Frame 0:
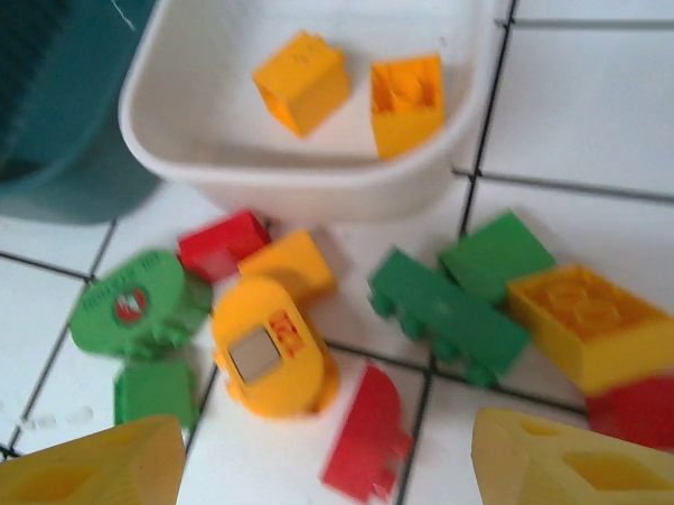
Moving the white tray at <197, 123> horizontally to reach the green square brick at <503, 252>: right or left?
Right.

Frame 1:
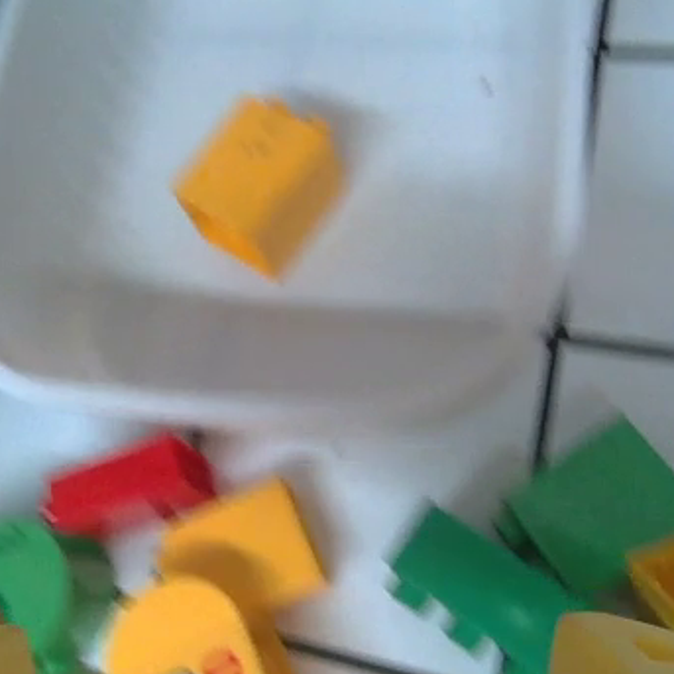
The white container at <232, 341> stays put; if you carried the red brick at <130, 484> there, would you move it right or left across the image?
Right.

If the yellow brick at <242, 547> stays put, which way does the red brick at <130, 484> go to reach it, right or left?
Right.

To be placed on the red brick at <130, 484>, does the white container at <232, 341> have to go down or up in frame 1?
Down.

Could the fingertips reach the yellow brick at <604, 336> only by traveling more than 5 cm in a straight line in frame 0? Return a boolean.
True

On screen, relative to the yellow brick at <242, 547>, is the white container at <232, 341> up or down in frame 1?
Up.

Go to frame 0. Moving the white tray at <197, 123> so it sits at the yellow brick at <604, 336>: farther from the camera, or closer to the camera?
Closer.

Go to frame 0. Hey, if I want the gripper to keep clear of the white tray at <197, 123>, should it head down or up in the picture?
Down.

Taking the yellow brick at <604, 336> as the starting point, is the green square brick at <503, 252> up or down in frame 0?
Up.

